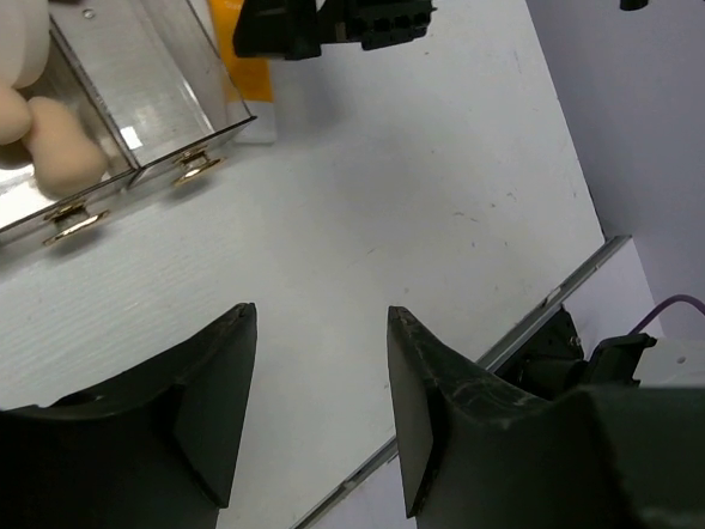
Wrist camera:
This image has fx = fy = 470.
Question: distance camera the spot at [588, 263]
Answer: Roughly 60 cm from the viewpoint.

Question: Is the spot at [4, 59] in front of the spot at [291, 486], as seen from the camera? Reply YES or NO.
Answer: YES.

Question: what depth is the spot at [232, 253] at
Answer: It's about 34 cm away.

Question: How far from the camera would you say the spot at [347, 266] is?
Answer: It's about 40 cm away.

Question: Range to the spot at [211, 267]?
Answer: 34 cm from the camera.

